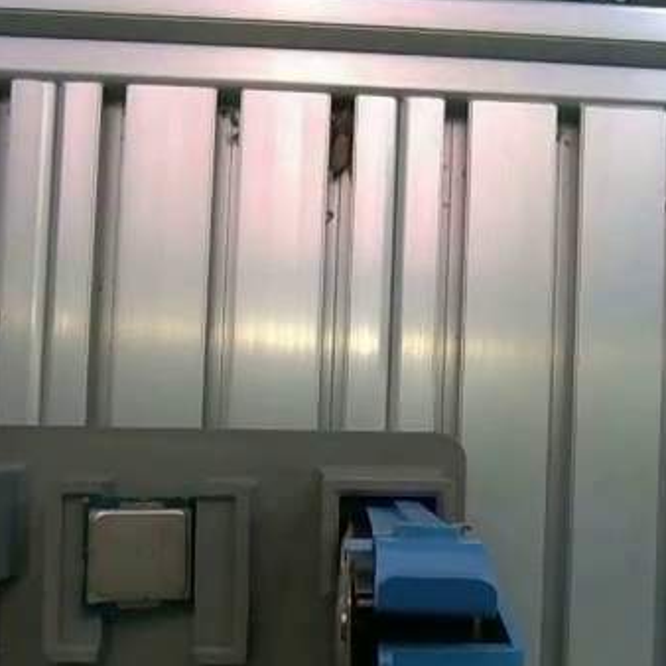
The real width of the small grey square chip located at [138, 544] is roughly 1.2 inches.
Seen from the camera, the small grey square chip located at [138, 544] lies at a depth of 9.8 inches.
